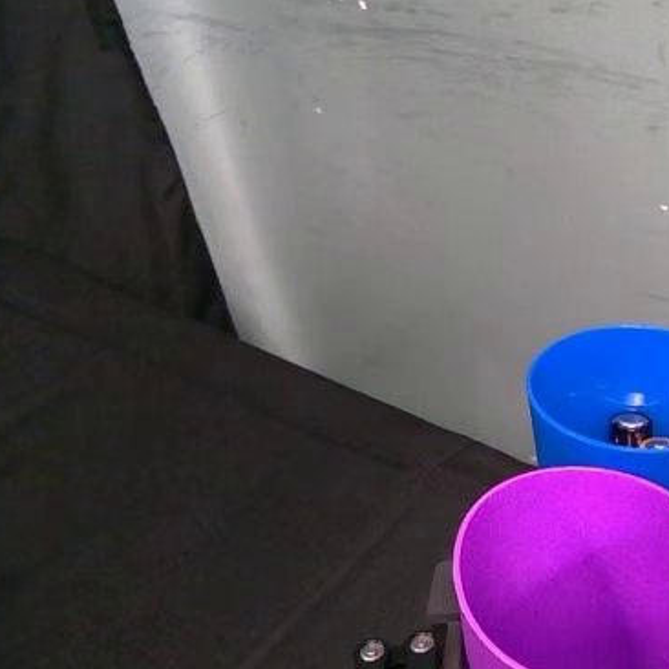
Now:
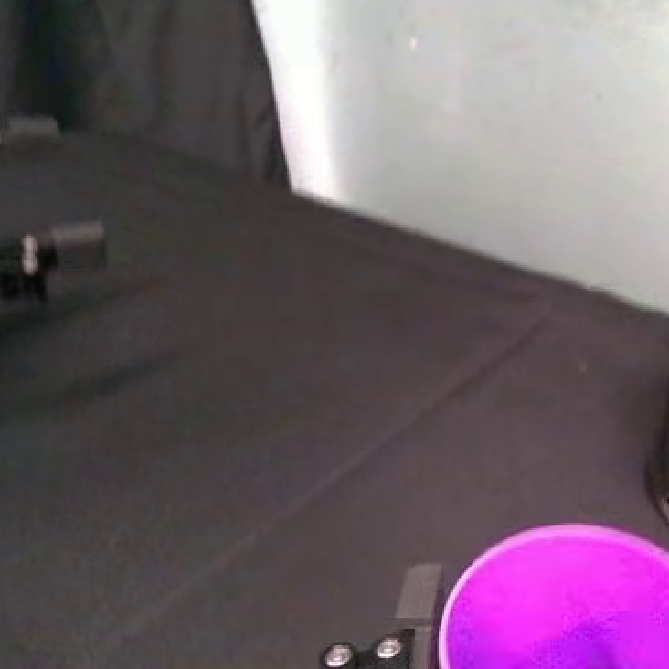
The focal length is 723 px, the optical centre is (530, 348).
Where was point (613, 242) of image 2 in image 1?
[539, 311]
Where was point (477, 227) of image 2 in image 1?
[405, 292]
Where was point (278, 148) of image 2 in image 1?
[191, 223]
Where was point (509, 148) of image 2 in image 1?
[426, 218]
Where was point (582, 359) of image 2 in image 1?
hidden
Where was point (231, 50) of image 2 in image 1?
[126, 131]
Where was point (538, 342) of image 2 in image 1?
[413, 528]
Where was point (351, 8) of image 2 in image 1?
[252, 74]
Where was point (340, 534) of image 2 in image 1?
out of view
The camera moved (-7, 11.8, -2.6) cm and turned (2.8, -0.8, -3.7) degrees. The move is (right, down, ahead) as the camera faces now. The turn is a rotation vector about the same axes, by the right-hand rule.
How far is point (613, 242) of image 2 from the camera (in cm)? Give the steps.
In image 1: (539, 311)
Lens distortion: small
With the camera's turn undone = (539, 311) rotated by (-2.8, 0.8, 3.7) degrees = (550, 347)
Disparity in y = 347 - 242 = 105 px
Pixels from centre = 347 - 348 = -1 px
Depth = (focal length × move down - pixels from centre × move ahead) / disparity = (723 × 11.8 - (-1) × (-2.6)) / 105 = (8531.4 - 2.6) / 105 = 8528.8 / 105 = 81.2 cm
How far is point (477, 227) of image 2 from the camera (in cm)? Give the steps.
In image 1: (405, 292)
Lens distortion: small
With the camera's turn undone = (405, 292) rotated by (-2.8, 0.8, 3.7) degrees = (418, 320)
Disparity in y = 320 - 227 = 93 px
Pixels from centre = 320 - 348 = -28 px
Depth = (focal length × move down - pixels from centre × move ahead) / disparity = (723 × 11.8 - (-28) × (-2.6)) / 93 = (8531.4 - 72.8) / 93 = 8458.6 / 93 = 91.0 cm
